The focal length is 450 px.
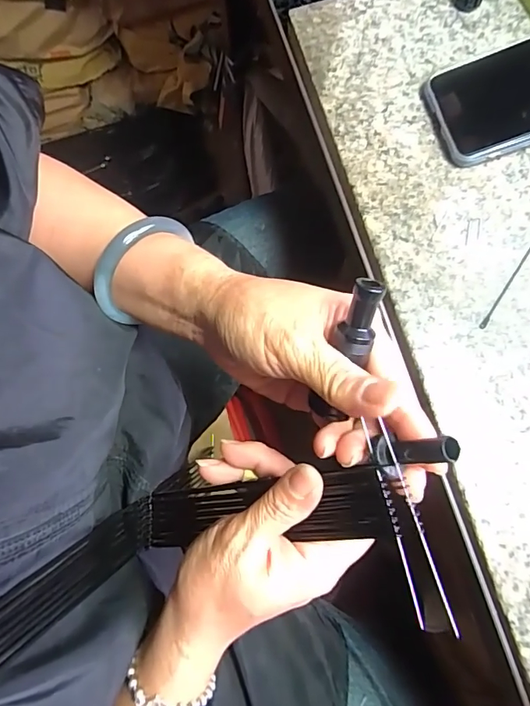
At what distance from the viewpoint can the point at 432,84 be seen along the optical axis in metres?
0.32

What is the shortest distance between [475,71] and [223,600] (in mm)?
377

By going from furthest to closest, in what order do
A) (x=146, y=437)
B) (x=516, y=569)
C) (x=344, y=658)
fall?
1. (x=344, y=658)
2. (x=146, y=437)
3. (x=516, y=569)

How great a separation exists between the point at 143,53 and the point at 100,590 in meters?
1.22

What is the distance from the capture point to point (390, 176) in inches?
12.45

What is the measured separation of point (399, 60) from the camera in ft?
1.10

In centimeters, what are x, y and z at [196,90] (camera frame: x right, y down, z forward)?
(-16.7, -64.5, 108.7)

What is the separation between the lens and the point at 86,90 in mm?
1151

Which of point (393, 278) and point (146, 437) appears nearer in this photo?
point (393, 278)

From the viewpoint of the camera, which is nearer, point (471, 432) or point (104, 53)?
point (471, 432)

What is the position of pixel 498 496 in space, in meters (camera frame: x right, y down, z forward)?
(0.138, 0.085, 0.269)

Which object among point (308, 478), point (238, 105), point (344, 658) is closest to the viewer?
point (308, 478)

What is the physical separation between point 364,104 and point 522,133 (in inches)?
4.30

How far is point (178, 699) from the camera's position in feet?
0.75

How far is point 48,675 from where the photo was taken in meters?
0.19

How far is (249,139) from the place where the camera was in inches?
30.61

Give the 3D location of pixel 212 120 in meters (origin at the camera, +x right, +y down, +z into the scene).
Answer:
(-0.144, -0.634, 1.210)

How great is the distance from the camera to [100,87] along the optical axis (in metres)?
1.14

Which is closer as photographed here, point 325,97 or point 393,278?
point 393,278

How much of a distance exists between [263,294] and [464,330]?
15.5 centimetres

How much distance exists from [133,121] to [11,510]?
125.6cm

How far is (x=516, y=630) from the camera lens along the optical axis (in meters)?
0.25

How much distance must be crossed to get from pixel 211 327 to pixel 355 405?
0.08 m
